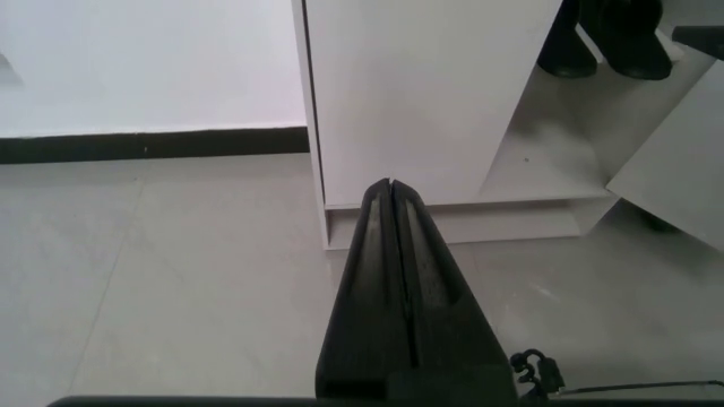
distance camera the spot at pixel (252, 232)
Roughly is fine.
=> 61cm
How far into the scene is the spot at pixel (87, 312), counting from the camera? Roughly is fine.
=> 52cm
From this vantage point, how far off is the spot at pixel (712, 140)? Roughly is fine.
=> 39cm
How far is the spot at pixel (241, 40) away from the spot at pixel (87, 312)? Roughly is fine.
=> 45cm
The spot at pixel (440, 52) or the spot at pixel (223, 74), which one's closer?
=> The spot at pixel (440, 52)
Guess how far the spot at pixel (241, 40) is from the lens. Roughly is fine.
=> 54cm
